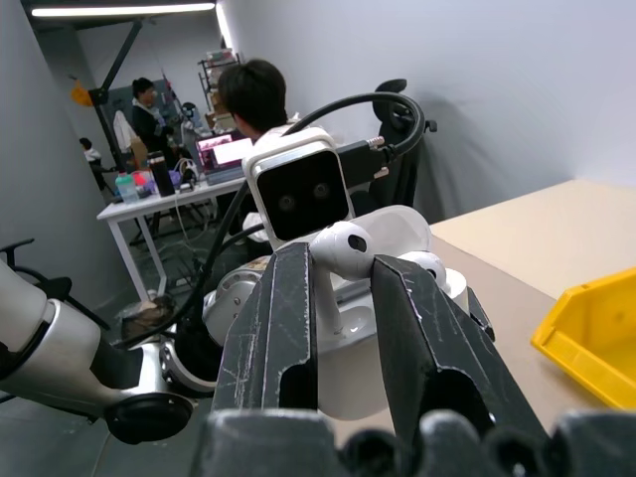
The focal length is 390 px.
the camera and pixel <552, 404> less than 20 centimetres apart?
no
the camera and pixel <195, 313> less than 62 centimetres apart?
yes
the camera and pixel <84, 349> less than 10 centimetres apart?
no
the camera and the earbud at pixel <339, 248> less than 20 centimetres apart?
yes
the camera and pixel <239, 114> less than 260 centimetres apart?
yes
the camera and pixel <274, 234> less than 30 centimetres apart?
yes
